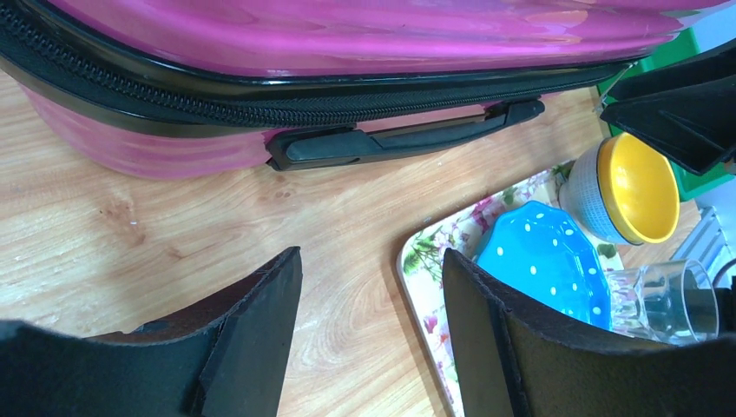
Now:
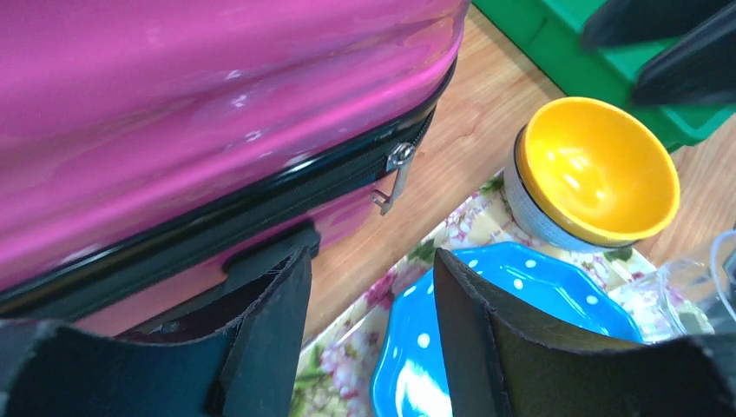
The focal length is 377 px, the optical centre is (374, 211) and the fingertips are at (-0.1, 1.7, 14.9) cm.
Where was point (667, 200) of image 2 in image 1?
[669, 224]
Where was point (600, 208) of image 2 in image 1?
[632, 212]
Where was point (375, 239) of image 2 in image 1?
[478, 170]
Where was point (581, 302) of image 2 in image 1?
[585, 271]
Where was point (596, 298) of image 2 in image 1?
[595, 271]
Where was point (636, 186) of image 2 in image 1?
[653, 209]
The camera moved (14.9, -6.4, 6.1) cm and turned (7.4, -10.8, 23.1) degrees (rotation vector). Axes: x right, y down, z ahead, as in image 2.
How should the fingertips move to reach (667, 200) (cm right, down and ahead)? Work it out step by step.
Match in image 1: (669, 224)
Lens distortion: small
With the camera's turn undone = (669, 224) rotated by (-7.4, 10.8, -23.1) degrees = (787, 124)
Parallax in x = 787 - 667 = 120 px
Pixels from centre = 787 - 374 = 413 px
Depth = (focal length * move right - pixels from centre * move ahead) / parallax = (377 * 14.9 - 413 * 6.1) / 120 = (5617.3 - 2519.3) / 120 = 3098 / 120 = 25.8 cm
Right of the camera ≈ 20.4 cm
Down from the camera ≈ -0.8 cm
Offset = (right, down, depth) - fingertips = (20.4, -0.8, 25.8) - (-0.1, 1.7, 14.9) = (20.5, -2.5, 10.9) cm
Between the fingers? no
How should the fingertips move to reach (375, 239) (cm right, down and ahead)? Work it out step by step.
Match in image 1: (478, 170)
Lens distortion: small
With the camera's turn undone = (478, 170) rotated by (-7.4, 10.8, -23.1) degrees = (539, 162)
Parallax in x = 539 - 375 = 164 px
Pixels from centre = 539 - 374 = 165 px
Depth = (focal length * move right - pixels from centre * move ahead) / parallax = (377 * 14.9 - 165 * 6.1) / 164 = (5617.3 - 1006.5) / 164 = 4610.8 / 164 = 28.1 cm
Right of the camera = (x - centre x) * depth / focal length = (375 - 374) * 28.1 / 377 = 0.1 cm
Down from the camera = (y - centre y) * depth / focal length = (239 - 211) * 28.1 / 377 = 2.1 cm
Offset = (right, down, depth) - fingertips = (0.1, 2.1, 28.1) - (-0.1, 1.7, 14.9) = (0.2, 0.4, 13.2) cm
Between the fingers? no
